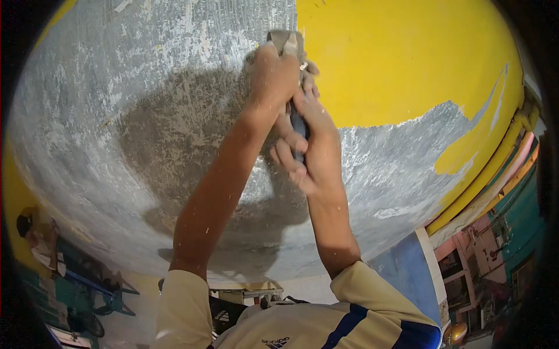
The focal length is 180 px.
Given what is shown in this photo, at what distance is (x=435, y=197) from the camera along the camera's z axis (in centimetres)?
84.1

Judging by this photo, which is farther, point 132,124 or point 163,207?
point 163,207

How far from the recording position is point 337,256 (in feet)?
1.010

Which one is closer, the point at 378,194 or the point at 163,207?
the point at 163,207

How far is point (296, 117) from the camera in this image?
206 millimetres

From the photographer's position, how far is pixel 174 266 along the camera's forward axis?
0.738 feet

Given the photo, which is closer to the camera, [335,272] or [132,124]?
[132,124]

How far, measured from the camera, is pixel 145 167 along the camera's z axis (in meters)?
0.374

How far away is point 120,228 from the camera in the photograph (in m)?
0.657

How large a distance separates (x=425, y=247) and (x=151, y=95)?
2243mm

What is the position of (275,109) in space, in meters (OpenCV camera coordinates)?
(-0.002, -0.075, 0.194)

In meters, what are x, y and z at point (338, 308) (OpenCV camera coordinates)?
(0.106, 0.229, 0.233)

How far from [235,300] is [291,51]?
2.600ft

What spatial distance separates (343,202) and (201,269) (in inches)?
9.42

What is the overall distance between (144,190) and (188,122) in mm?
312

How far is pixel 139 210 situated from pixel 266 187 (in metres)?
0.507

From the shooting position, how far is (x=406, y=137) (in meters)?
0.408

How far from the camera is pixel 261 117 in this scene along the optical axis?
0.187m

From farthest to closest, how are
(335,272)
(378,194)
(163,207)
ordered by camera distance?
(378,194) > (163,207) > (335,272)

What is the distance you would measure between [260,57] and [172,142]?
0.271 meters

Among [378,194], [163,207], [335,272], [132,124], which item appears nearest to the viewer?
[132,124]

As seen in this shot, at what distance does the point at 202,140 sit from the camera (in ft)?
1.141

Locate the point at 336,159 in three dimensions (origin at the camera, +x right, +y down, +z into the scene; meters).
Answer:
(0.067, -0.019, 0.196)
